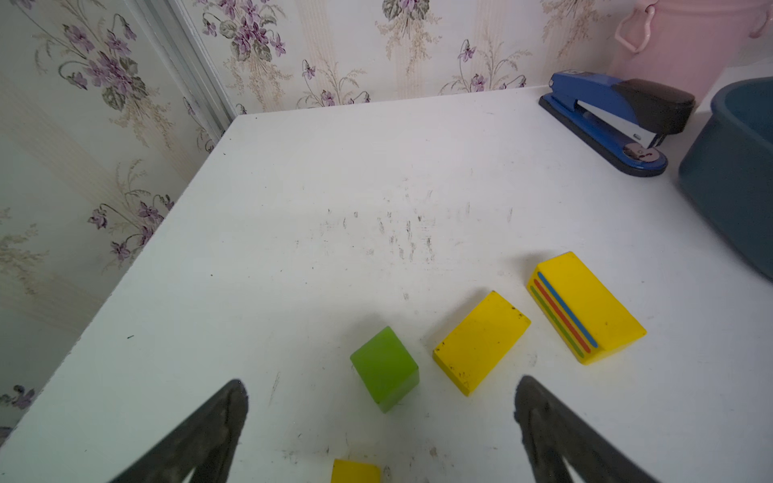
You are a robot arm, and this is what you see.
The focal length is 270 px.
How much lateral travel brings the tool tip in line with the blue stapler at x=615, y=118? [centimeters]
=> Right by 22.9 cm.
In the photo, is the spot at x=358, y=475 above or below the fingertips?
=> Below.
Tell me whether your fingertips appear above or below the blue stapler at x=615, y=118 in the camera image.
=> Below.
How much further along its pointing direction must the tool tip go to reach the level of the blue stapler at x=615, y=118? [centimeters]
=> 22.4 cm.
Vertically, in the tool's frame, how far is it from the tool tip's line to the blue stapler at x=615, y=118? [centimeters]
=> Up by 6.6 cm.
